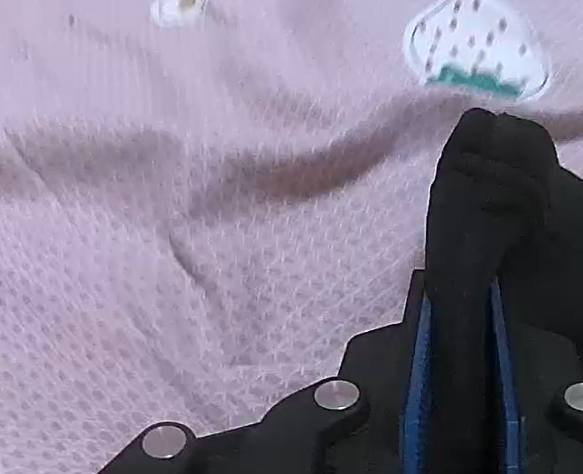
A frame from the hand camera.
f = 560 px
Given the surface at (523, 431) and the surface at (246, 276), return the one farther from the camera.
the surface at (246, 276)
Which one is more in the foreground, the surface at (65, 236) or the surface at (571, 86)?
the surface at (65, 236)
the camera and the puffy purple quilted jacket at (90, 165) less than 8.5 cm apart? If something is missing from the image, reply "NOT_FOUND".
NOT_FOUND
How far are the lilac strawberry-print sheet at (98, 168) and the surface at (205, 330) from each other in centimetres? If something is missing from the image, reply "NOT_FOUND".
5.9 cm
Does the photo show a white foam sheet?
no
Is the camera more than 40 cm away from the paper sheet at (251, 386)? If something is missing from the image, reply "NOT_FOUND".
NOT_FOUND
